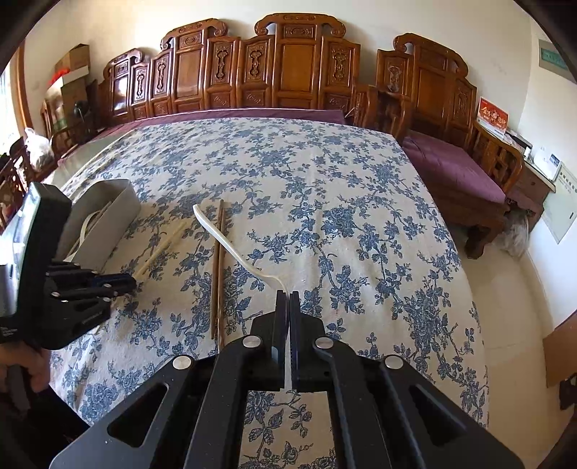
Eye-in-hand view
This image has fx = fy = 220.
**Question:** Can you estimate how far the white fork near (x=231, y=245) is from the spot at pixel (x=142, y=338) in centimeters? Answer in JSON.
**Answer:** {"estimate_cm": 14.5}

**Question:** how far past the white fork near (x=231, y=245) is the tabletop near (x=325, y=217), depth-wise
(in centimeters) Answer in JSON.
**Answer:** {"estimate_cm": 14.1}

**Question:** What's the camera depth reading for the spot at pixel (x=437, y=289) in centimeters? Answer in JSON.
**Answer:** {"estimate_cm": 22.8}

